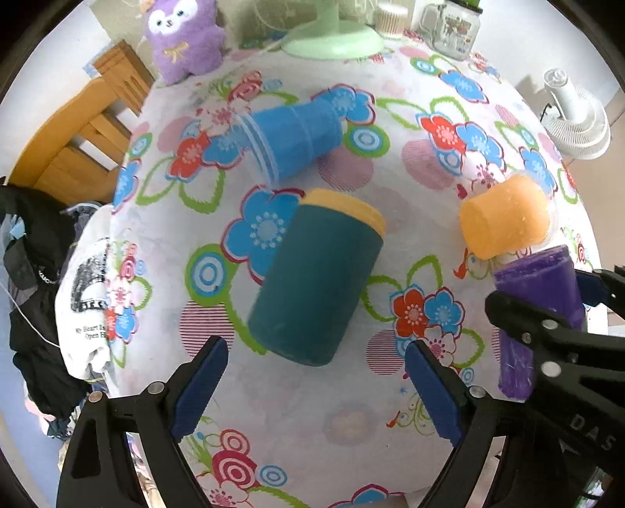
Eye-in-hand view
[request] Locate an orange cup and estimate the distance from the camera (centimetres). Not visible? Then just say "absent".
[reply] (504, 213), 14.1 centimeters
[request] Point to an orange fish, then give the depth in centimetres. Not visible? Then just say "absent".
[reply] absent
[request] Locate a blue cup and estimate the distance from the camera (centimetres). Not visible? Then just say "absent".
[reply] (293, 136), 16.2 centimeters
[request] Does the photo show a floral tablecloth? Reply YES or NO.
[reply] YES
